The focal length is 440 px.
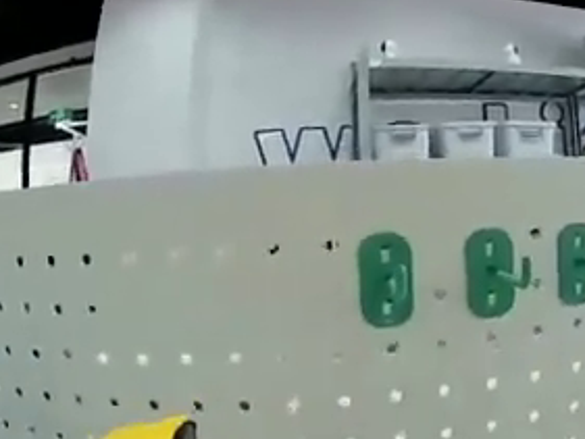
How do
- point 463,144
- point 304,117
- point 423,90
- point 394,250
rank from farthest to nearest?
point 304,117 → point 423,90 → point 463,144 → point 394,250

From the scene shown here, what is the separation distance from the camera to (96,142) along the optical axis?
245.9 cm

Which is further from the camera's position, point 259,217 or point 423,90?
point 423,90

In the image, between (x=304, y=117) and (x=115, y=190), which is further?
(x=304, y=117)

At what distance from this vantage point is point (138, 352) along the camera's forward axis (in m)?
0.21

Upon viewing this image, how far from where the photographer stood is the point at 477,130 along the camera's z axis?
198.8 cm

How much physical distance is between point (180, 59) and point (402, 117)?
1.40m

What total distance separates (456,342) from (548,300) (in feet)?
0.17

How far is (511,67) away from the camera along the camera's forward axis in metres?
1.99

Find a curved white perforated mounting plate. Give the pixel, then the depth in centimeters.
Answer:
[388, 415], 20.4 centimeters

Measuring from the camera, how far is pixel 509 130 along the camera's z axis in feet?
6.40

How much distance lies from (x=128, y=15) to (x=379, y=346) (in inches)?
112.58

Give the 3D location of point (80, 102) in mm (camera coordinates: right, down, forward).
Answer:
(-1809, -894, 3230)

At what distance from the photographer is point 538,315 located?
195 millimetres

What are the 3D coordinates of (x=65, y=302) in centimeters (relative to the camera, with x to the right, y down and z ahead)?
(-13.0, 4.3, 21.8)

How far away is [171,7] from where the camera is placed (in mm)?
2441

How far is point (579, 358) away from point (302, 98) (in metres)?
2.57

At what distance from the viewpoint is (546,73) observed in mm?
2013
